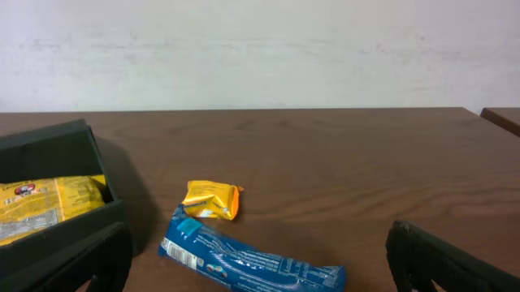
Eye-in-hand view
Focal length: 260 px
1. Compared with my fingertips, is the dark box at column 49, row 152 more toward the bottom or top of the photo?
The dark box at column 49, row 152 is nearer the top of the photo than the fingertips.
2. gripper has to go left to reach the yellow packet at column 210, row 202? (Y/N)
Y
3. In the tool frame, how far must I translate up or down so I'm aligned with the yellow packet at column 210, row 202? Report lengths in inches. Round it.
Shift 5in down.
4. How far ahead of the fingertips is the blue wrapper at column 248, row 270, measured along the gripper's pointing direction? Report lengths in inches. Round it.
I'd say 3in.
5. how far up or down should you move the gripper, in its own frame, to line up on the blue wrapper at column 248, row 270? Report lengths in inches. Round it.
You'd move 5in down.
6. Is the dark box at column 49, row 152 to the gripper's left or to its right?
Left, as far as I can tell.
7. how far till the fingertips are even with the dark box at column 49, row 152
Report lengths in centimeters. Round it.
23cm in the pointing direction.
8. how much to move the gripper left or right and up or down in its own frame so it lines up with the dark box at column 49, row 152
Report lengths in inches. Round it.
Go 11in left and 3in down.
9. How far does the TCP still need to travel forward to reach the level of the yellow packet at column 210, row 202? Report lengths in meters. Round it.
0.18m ahead.
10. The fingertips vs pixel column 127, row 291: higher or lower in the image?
In the image, the fingertips appear higher than pixel column 127, row 291.
